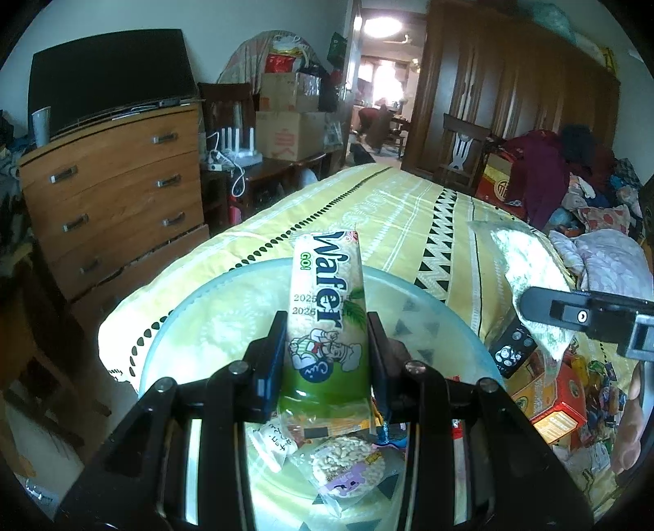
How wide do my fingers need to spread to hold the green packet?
Maybe 3.3 cm.
